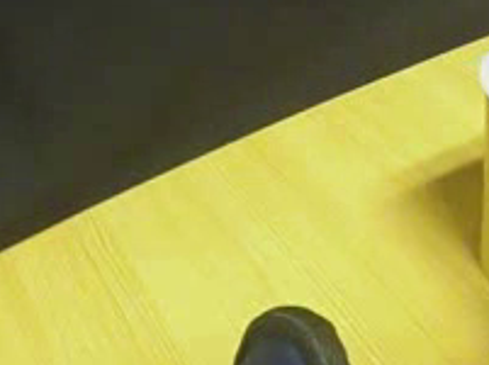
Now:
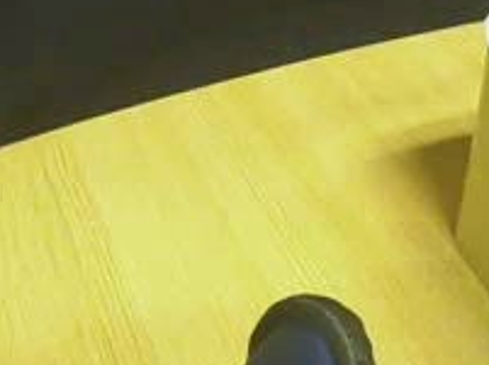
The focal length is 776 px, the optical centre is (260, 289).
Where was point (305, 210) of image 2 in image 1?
[336, 256]
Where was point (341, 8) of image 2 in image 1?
[339, 54]
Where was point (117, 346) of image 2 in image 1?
out of view
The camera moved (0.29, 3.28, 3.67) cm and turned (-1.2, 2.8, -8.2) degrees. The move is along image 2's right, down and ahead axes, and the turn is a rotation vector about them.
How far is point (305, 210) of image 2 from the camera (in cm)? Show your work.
Match in image 1: (336, 256)
Lens distortion: too large to triangulate
Depth ≈ 59.4 cm
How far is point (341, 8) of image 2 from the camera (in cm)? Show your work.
Match in image 1: (339, 54)
Lens distortion: too large to triangulate
Depth ≈ 63.7 cm
